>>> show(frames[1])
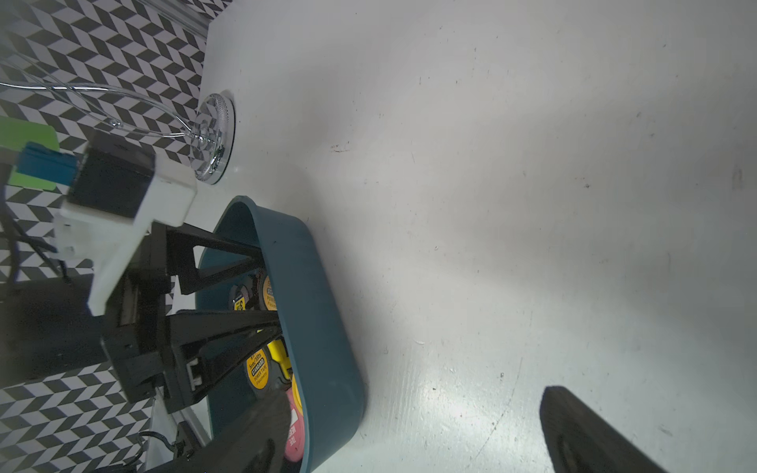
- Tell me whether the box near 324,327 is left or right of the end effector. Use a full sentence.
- In the photo, the box near 324,327 is found to the left of the gripper.
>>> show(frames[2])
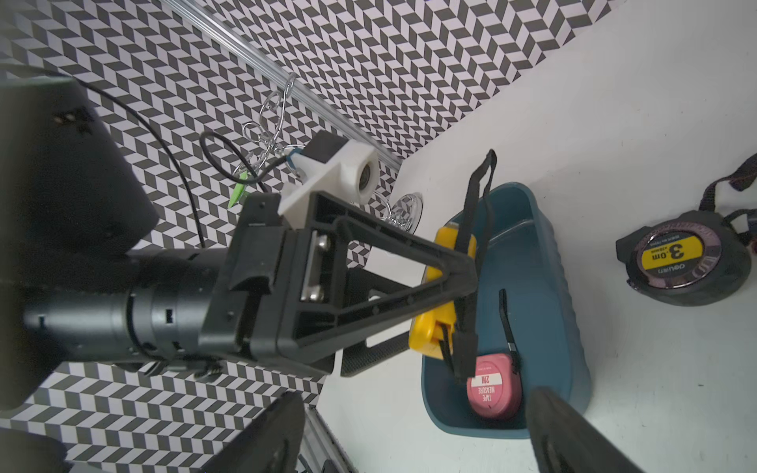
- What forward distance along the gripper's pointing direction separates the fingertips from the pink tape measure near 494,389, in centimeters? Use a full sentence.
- Only counting the approach direction, the pink tape measure near 494,389 is forward of the fingertip plane by 11.4 cm.
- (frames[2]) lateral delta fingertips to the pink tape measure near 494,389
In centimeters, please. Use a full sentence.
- For the fingers to line up with the pink tape measure near 494,389, the hand should shift 10.0 cm to the right.
